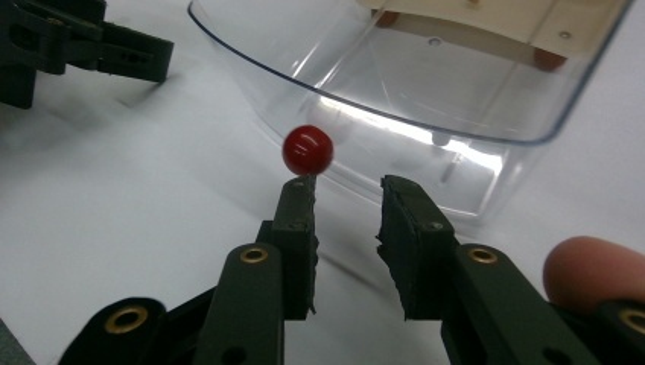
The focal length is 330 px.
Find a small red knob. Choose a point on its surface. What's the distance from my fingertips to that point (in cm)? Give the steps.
Where the fingertips would meet: at (348, 201), depth ≈ 11.2 cm
Small red knob: at (309, 149), depth ≈ 11.0 cm
Ahead = object depth − fingertip depth = 11.0 − 11.2 = -0.2 cm
Right of the fingertips ≈ -1.3 cm
Down from the fingertips ≈ -1.7 cm
Total distance = √(ahead² + right² + down²) = √((-0.2)² + (-1.3)² + (-1.7)²) = 2.1 cm
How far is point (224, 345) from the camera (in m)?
0.05
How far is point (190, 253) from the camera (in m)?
0.13
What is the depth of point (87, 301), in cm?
12.7
